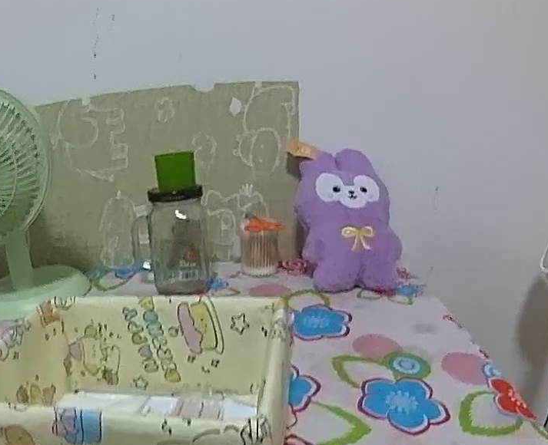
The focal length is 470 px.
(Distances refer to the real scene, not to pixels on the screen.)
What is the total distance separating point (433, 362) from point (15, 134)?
0.513 m

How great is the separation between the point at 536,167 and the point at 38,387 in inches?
33.11

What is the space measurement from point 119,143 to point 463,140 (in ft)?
1.812

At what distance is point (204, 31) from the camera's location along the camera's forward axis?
2.223ft

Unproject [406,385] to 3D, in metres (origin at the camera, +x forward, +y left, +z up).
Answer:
(0.400, -0.125, -0.140)

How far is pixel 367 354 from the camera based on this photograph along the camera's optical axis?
0.456m

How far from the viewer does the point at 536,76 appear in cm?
73.5

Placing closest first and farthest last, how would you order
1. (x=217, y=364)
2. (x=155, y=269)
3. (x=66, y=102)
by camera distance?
1. (x=217, y=364)
2. (x=155, y=269)
3. (x=66, y=102)

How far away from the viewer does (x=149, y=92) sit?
2.265 ft

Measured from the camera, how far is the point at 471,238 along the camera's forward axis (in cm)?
78.7

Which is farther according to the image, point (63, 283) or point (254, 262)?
point (254, 262)

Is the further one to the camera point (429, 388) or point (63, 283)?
point (63, 283)

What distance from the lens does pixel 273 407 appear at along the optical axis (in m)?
0.217

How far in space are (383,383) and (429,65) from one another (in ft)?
1.759

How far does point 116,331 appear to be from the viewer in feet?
1.146

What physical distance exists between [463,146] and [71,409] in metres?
0.729

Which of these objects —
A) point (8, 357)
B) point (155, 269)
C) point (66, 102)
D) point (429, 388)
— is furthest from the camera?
point (66, 102)

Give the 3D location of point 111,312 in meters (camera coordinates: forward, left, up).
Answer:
(0.347, 0.126, -0.068)

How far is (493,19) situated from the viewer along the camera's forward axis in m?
0.708

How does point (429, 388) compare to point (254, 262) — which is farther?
point (254, 262)

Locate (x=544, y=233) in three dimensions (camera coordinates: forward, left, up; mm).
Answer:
(799, -514, 15)

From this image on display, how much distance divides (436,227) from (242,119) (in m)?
0.360

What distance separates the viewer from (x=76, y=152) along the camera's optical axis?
27.42 inches
